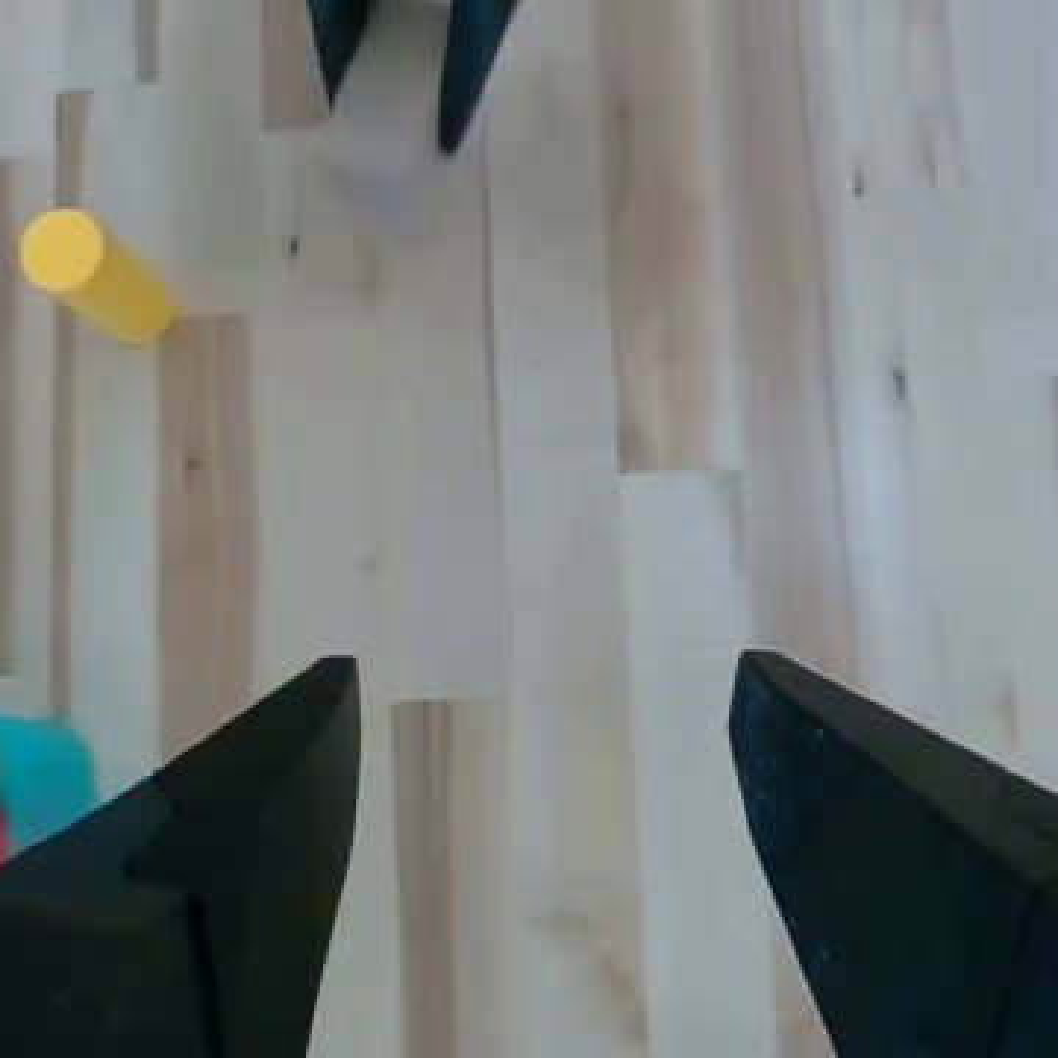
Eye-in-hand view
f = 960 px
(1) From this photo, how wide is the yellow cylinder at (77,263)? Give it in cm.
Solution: 2.6 cm
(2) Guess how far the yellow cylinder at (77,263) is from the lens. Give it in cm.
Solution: 31.8 cm
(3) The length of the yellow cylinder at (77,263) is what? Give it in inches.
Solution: 2.4 in
